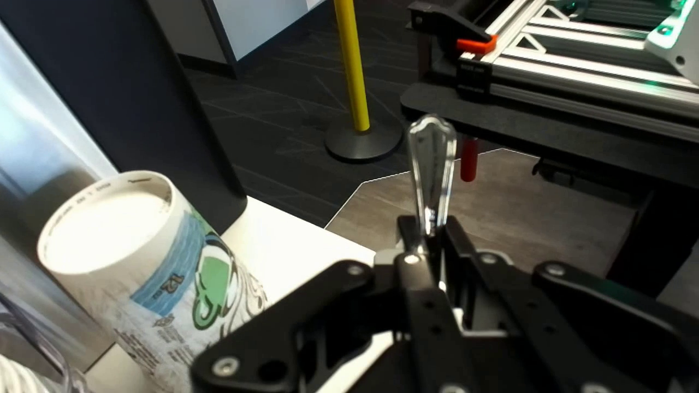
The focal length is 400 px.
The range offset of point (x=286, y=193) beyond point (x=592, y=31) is 1.21m.
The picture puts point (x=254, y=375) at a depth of 0.08m.
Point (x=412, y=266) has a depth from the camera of 0.12m.
